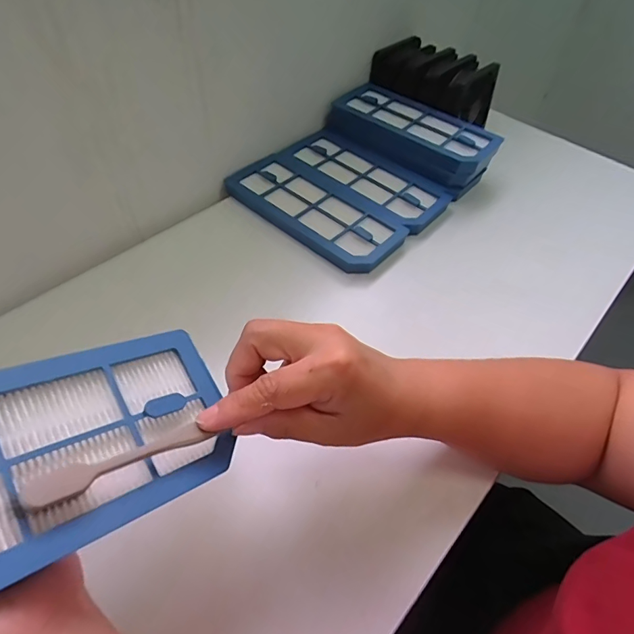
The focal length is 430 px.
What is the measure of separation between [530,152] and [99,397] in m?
0.69

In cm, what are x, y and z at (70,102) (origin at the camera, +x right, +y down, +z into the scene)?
(-19.6, -17.1, 34.3)

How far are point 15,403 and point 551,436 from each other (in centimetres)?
30.7

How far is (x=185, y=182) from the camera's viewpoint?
1.520ft

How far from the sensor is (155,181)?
43.8 cm

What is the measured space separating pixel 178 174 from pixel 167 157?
2.3cm

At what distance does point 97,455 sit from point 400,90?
0.58 m

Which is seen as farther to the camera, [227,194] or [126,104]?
[227,194]

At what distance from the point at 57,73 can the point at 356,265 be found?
293 mm

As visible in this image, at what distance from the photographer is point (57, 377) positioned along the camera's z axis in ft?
0.69

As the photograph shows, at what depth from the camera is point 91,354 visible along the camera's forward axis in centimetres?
22.2

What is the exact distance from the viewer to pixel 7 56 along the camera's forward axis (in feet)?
0.98

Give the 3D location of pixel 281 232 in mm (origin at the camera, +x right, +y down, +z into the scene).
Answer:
(-40, -95, 484)

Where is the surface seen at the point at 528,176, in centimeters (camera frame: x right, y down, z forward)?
(32.3, -21.5, 65.6)

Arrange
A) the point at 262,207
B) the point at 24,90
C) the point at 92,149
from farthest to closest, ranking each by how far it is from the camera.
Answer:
the point at 262,207 → the point at 92,149 → the point at 24,90

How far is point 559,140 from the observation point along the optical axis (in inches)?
25.18

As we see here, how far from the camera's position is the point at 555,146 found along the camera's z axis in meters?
0.65

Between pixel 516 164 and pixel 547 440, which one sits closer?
pixel 547 440

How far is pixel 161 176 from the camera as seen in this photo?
0.44 metres

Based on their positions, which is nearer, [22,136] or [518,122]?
[22,136]

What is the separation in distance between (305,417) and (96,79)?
321mm

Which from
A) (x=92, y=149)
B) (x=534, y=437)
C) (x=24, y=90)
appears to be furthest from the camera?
(x=92, y=149)

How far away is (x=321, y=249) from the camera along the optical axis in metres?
0.46
